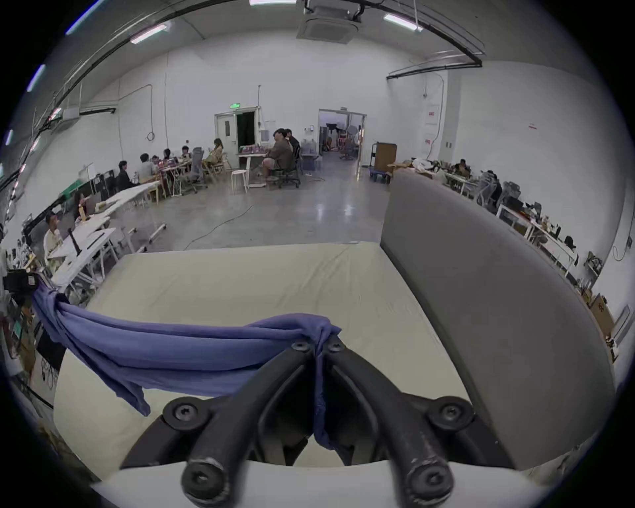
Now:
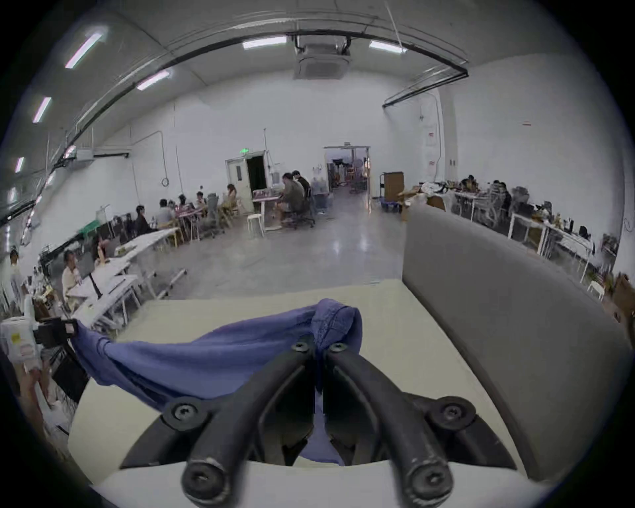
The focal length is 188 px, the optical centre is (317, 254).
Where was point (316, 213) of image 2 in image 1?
[302, 174]
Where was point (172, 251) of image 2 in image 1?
[153, 207]
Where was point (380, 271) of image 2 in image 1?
[360, 236]
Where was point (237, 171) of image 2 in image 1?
[226, 126]
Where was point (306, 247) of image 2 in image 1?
[289, 207]
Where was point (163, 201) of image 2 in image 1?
[146, 156]
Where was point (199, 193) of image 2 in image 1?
[185, 148]
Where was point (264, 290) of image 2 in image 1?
[243, 245]
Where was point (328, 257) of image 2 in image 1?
[310, 218]
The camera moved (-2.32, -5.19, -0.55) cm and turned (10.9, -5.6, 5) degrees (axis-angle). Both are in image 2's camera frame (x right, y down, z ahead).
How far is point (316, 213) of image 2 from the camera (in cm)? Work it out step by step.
Match in image 1: (302, 174)
Lens distortion: small
Without the rotation = (302, 174) rotated by (-10.9, 5.6, -5) degrees = (316, 214)
Disparity in y = 214 - 213 = 1 px, too small to triangulate
Estimated depth: about 532.6 cm
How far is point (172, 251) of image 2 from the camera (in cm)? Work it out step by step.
Match in image 1: (153, 207)
Lens distortion: too large to triangulate
Estimated depth: about 367.7 cm
